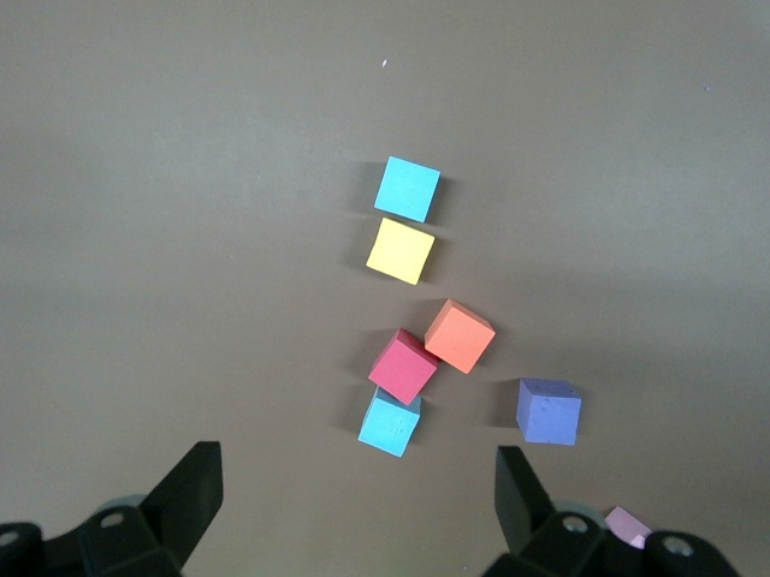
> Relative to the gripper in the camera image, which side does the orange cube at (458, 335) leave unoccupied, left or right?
left
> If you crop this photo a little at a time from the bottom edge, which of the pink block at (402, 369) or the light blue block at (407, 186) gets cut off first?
the pink block
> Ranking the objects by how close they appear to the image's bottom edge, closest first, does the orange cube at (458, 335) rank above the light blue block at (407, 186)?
yes
